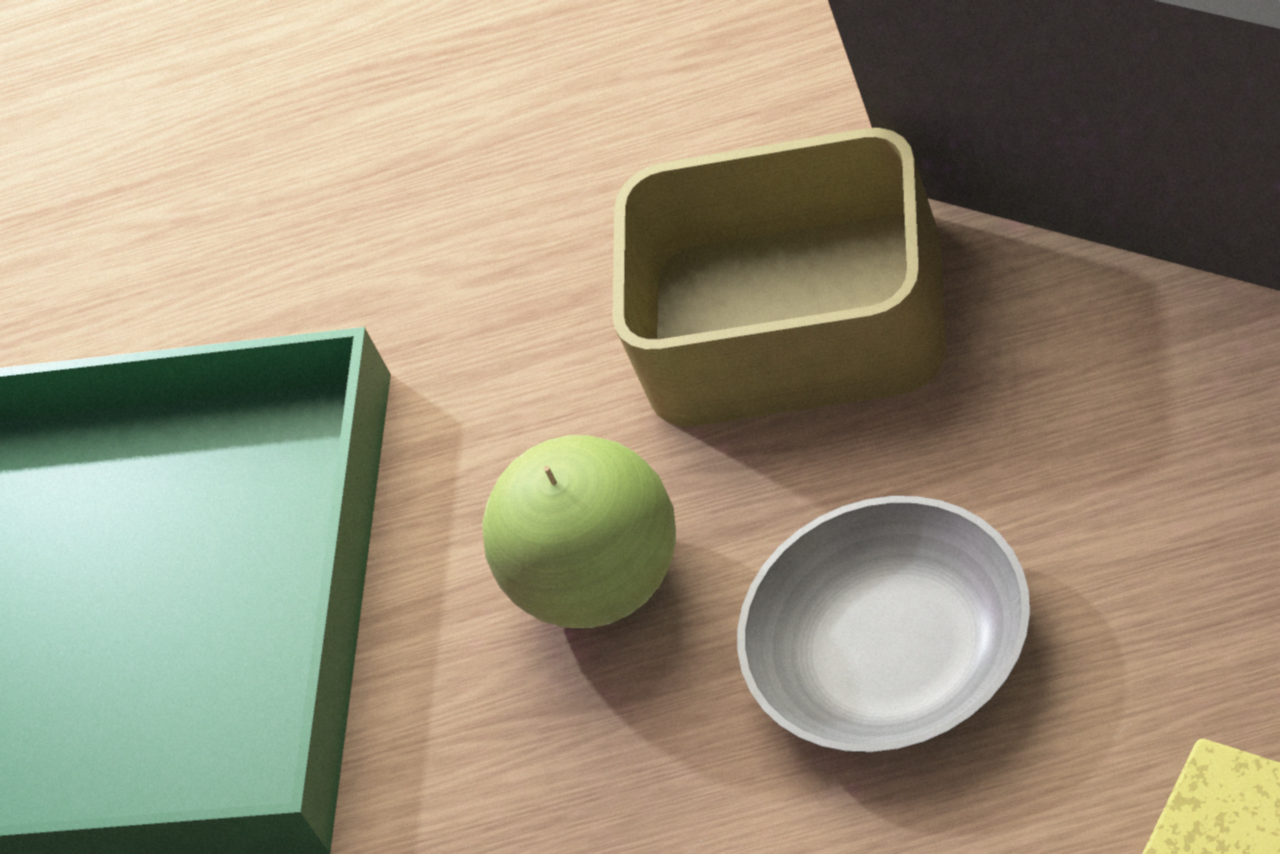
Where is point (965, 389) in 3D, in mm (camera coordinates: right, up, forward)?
(132, 15, 1482)

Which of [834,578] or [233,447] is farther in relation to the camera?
[233,447]

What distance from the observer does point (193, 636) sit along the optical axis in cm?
151.3

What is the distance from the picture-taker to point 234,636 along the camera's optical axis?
1.507 m

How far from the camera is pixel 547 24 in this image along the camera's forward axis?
166.1cm

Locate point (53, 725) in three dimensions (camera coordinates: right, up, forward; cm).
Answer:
(-24.1, -12.3, 150.6)

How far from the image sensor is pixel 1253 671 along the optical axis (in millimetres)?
1372

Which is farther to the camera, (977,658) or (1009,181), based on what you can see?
(1009,181)

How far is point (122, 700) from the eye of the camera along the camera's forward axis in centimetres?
150.4

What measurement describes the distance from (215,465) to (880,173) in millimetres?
308

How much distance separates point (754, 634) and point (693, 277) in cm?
19.3

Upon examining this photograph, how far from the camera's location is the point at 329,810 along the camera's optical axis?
1.441 meters

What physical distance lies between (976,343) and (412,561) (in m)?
0.248

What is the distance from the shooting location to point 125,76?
5.627 feet

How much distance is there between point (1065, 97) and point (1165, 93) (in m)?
0.049

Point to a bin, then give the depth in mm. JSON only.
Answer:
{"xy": [779, 278], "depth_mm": 1537}

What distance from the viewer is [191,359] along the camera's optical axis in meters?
1.561
